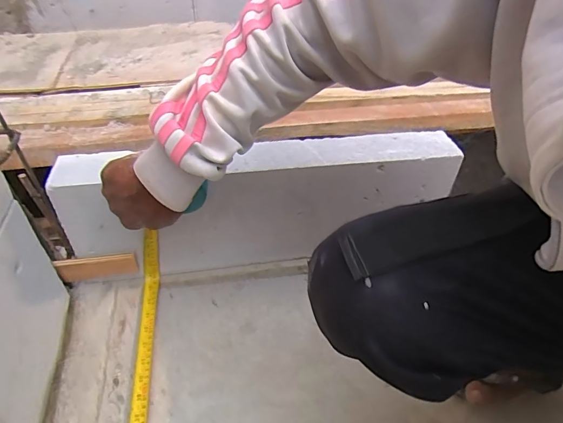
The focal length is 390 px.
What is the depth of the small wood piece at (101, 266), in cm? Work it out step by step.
Endpoints: (57, 272), (138, 264)
Real size ≈ 12.6 cm
Size in the image = √((138 − 57)² + (272 − 264)²) = 81 px
Distance from the camera = focal length × real size / size in the image = 390 × 12.6 / 81 = 60.7 cm
